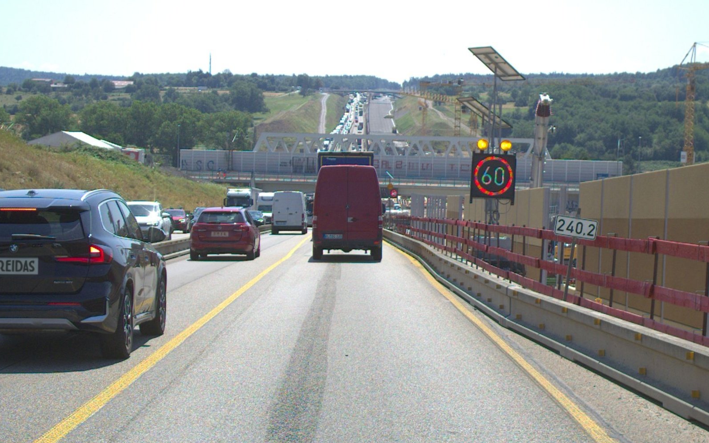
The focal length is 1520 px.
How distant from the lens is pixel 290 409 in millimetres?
11297

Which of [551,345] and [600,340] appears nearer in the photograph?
[600,340]

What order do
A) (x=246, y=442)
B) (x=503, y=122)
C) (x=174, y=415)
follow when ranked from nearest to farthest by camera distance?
(x=246, y=442)
(x=174, y=415)
(x=503, y=122)

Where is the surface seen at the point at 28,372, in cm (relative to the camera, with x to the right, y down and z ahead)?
(-288, 133, 1346)

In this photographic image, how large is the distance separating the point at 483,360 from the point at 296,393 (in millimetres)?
3220

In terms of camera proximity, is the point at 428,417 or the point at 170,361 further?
the point at 170,361

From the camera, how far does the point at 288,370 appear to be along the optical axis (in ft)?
45.3

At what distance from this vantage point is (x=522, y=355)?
15.5m

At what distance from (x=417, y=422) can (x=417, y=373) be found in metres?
2.67

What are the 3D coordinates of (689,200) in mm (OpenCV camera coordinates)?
(8233, -512, 37406)

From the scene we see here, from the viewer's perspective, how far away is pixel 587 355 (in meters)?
14.6

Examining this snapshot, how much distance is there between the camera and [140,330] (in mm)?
14862

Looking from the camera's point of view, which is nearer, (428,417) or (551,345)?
(428,417)

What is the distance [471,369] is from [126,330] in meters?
3.20

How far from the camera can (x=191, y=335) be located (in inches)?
677

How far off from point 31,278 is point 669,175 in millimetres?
29028

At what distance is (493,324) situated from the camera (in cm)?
1962

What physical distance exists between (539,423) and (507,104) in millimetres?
36971

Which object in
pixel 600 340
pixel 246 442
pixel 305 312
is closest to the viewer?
pixel 246 442

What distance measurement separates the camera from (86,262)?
43.7 feet

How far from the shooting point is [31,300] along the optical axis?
1311cm

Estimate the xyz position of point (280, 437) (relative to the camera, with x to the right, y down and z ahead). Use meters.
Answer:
(-0.48, 1.39, 9.89)

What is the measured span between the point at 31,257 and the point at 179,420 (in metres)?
3.15
